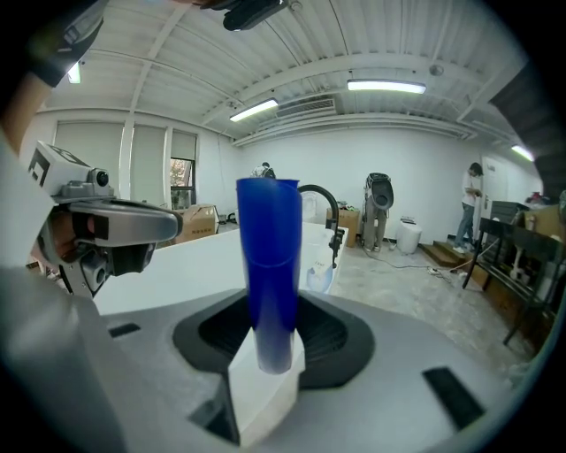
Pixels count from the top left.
Which is at a greater distance from the camera, the dark faucet at (334,209) or the small white bottle at (318,274)?
the dark faucet
Now find how far the dark faucet at (334,209) is from the small white bottle at (318,274). In centimeters, please.
23 cm
What depth would a depth sensor at the camera report for the point at (227,189) in centimeters?
374 cm
Can you see whether the point at (384,283) or the point at (348,125) is farther from the camera?
the point at (348,125)
Is the point at (334,106) farther from the camera than the point at (190,126), or is it the other way around?
the point at (190,126)
What distance separates the point at (385,159) from the camera in centimeters?
209 cm
Less than 350 cm between the lens and the point at (391,154)? Write 1 for yes and 0 for no.
1
distance from the point at (391,154) to the point at (385,159) in centimeters?
18 cm
